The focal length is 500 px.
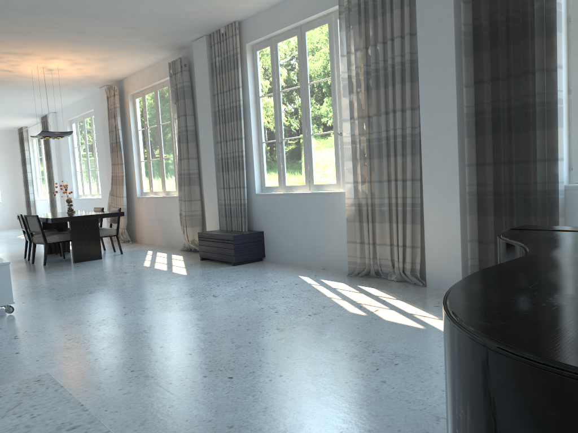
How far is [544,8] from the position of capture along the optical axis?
12.1ft

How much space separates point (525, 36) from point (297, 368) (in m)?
2.99

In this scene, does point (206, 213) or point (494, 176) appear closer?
point (494, 176)

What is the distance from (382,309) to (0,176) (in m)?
16.0

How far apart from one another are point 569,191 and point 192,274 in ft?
13.5

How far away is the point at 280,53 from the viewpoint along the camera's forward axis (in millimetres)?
6316

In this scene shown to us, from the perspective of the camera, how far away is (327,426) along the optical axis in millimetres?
2205

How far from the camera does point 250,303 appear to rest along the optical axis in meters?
4.52

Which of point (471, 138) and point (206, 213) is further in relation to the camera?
point (206, 213)

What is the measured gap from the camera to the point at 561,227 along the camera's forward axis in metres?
2.12

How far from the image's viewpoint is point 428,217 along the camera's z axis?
4624 mm

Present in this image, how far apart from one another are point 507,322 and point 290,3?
227 inches

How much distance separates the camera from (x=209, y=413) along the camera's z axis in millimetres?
2397

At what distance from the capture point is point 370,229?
17.0ft

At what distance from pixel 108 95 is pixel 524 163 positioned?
854 centimetres

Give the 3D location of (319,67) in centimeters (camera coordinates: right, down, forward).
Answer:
(36, -181, 582)

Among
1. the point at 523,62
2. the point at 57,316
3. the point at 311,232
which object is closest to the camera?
the point at 523,62

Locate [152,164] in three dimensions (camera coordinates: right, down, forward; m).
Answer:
(-2.57, -1.09, 9.45)

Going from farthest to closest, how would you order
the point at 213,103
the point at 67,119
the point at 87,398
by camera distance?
1. the point at 67,119
2. the point at 213,103
3. the point at 87,398

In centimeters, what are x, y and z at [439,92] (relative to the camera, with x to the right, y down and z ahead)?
(132, -115, 441)

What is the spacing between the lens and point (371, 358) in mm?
2986

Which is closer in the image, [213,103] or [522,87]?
[522,87]

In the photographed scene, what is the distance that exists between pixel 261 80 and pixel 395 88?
2385 millimetres
